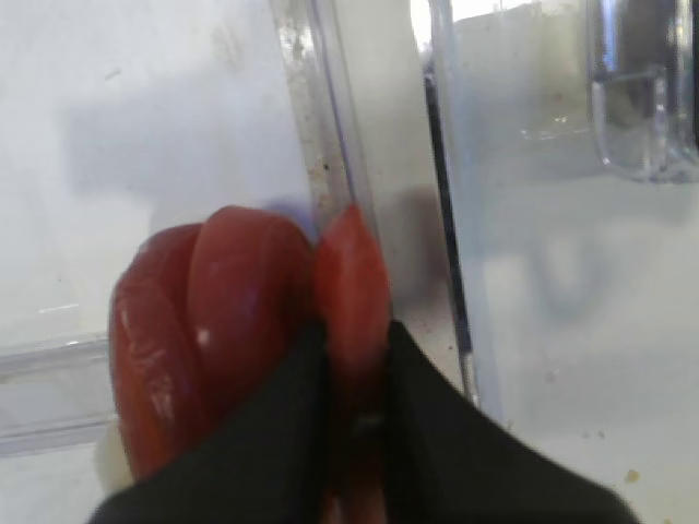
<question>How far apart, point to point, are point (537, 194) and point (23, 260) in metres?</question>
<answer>0.155 m</answer>
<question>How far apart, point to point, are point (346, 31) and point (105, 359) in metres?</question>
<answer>0.126 m</answer>
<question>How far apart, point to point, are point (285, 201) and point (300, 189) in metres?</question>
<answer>0.006 m</answer>
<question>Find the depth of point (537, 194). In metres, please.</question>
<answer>0.147 m</answer>
